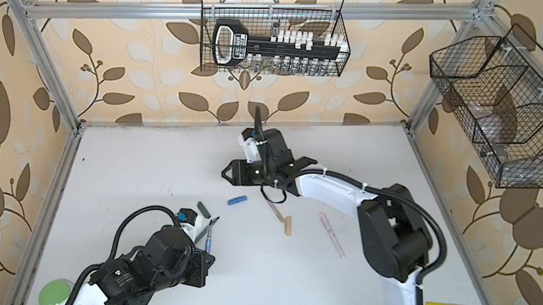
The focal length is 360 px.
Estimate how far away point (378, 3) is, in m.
0.93
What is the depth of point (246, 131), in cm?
91.2
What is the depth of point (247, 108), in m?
1.21
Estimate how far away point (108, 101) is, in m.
1.20
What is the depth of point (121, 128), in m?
1.22
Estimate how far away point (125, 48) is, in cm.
104.2
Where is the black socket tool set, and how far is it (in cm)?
(232, 43), 84.8 cm
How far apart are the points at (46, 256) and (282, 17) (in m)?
0.89
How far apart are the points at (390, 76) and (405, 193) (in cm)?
66.6
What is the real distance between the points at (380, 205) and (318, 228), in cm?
39.6
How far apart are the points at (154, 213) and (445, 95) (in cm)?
72.6
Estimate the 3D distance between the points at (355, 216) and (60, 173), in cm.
94.2
